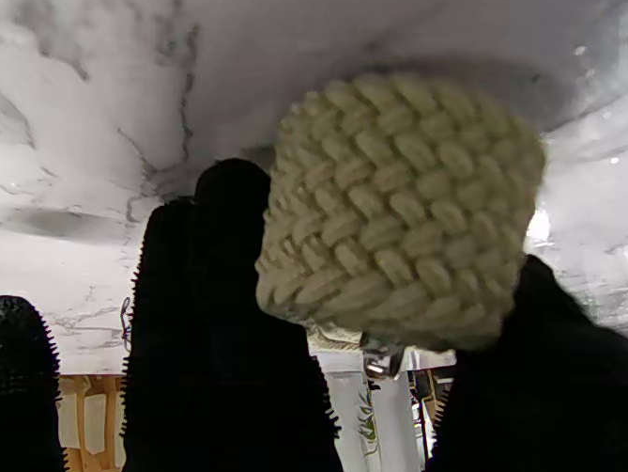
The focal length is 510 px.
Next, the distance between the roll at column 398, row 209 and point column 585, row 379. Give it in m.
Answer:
0.032 m.
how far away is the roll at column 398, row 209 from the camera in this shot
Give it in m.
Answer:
0.073 m.
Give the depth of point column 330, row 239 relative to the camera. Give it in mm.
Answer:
74 mm.
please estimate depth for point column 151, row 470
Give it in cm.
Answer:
7.5 cm.
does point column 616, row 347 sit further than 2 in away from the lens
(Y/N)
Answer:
Y.
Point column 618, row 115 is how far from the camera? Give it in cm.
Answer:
10.6 cm.
